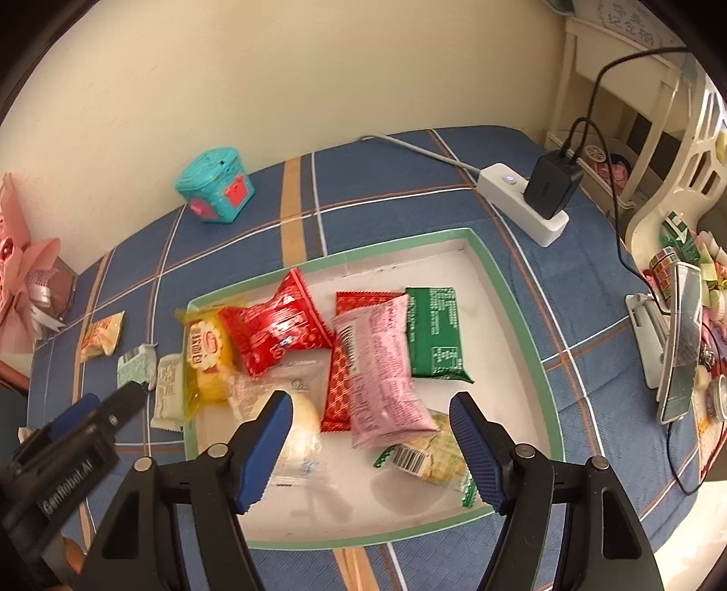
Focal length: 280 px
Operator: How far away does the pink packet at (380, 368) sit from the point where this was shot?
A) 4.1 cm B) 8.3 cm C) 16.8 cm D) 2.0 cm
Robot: C
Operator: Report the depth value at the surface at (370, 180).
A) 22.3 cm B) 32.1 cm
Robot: B
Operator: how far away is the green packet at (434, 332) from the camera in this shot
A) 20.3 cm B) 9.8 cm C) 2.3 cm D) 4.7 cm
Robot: A
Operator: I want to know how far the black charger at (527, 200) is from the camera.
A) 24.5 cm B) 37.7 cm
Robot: A
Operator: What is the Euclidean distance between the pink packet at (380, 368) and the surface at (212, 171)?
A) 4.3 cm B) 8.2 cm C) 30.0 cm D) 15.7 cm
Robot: C
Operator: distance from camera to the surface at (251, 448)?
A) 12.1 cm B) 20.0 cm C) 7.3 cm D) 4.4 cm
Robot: C
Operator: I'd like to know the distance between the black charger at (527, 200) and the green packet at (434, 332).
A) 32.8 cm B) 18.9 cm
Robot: B
